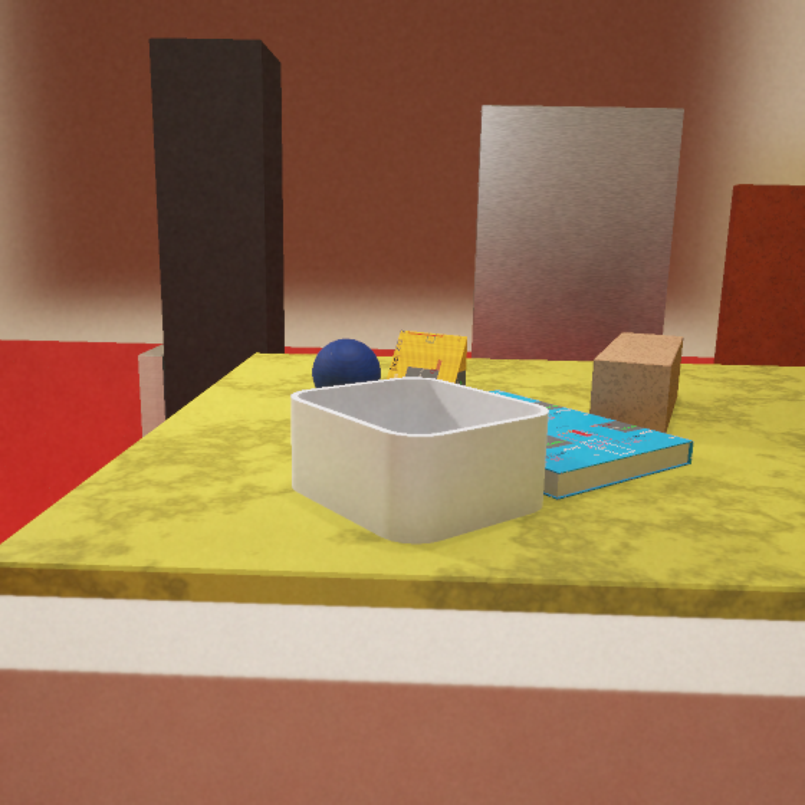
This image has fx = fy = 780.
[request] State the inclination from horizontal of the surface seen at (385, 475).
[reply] Roughly 90 deg
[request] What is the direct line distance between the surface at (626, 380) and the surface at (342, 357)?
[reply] Roughly 10.0 inches
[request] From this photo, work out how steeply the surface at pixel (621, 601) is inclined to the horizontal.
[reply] Roughly 90 deg
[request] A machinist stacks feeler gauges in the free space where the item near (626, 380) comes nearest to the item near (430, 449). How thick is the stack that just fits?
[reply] Roughly 6.5 inches
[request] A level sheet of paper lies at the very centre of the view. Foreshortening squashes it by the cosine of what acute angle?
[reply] Roughly 77 deg
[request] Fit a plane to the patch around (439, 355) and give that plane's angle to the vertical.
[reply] Roughly 29 deg
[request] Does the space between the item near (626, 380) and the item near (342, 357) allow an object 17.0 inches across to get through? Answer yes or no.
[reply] No
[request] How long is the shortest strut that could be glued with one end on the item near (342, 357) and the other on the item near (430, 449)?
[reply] Roughly 5.6 inches
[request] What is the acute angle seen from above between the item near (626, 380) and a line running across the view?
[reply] Roughly 68 deg
